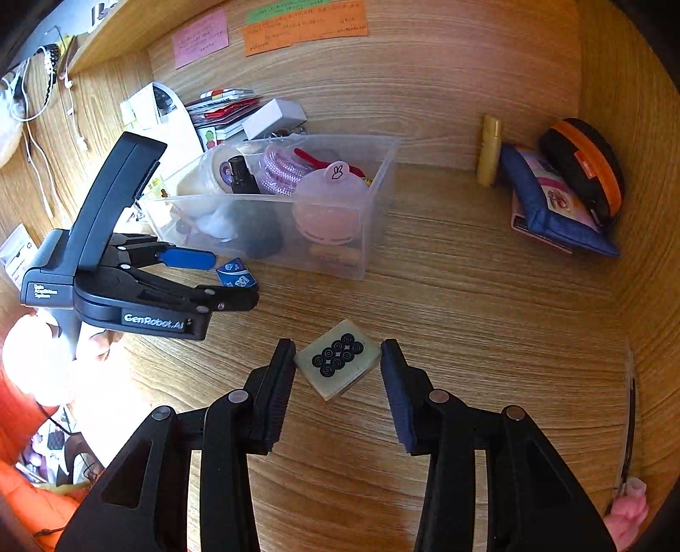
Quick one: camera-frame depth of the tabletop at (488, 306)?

17.9 cm

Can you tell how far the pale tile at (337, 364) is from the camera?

11.0 cm

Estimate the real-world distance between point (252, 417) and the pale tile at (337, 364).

4.7 cm

